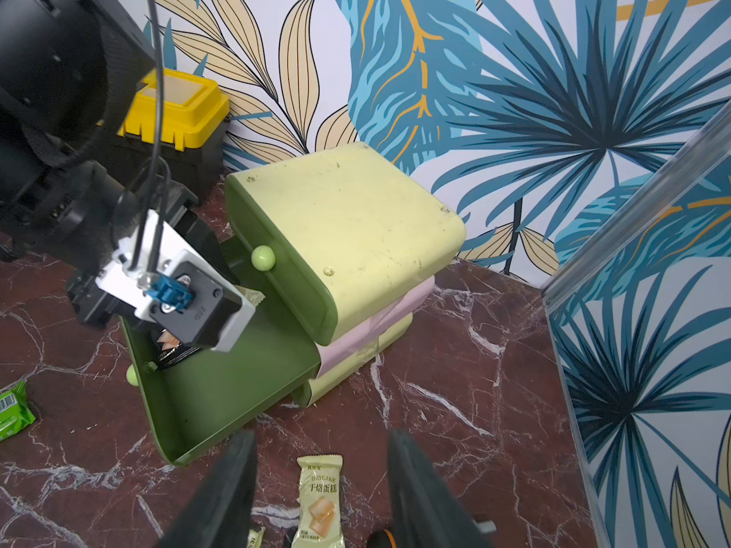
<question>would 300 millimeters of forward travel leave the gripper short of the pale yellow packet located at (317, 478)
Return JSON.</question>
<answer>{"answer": false}</answer>
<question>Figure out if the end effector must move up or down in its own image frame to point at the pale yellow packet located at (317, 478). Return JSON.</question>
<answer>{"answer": "down"}</answer>
